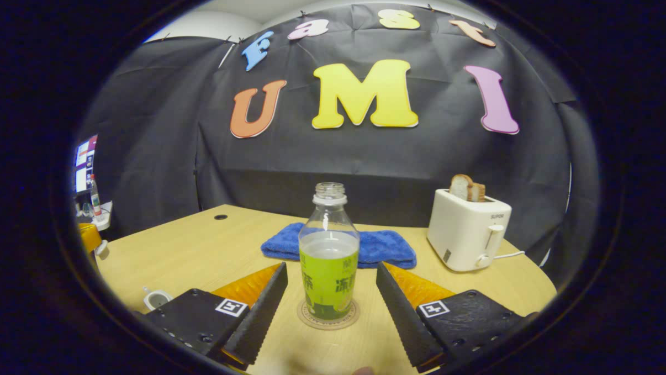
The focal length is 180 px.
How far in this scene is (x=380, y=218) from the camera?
557mm

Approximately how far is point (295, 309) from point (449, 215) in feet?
1.17

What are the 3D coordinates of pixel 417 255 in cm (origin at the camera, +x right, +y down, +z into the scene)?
(20.2, 18.4, 35.9)

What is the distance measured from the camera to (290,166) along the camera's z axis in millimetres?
629

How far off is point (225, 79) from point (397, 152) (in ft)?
3.94

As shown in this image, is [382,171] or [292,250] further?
[382,171]

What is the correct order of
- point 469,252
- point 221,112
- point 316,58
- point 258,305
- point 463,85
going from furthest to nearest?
point 221,112 > point 316,58 > point 463,85 > point 469,252 > point 258,305

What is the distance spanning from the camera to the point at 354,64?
51.2 centimetres

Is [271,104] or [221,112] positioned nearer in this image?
[271,104]

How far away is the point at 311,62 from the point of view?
1.887ft

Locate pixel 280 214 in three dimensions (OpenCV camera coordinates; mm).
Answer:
(-209, 120, 679)

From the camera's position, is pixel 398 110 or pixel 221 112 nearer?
pixel 398 110

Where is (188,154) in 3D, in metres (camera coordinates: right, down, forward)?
(-0.896, -0.232, 0.798)

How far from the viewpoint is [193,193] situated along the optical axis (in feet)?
2.77

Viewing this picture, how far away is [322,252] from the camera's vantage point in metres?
0.15

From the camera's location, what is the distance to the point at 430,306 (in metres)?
0.06

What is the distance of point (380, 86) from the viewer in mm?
489

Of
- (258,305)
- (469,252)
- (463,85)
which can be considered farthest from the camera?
(463,85)

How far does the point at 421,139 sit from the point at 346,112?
0.26 meters

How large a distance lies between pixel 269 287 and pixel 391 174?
0.48 meters

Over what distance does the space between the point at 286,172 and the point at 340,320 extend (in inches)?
22.07

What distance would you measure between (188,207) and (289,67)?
41.26 inches

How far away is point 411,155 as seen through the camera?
1.578 feet
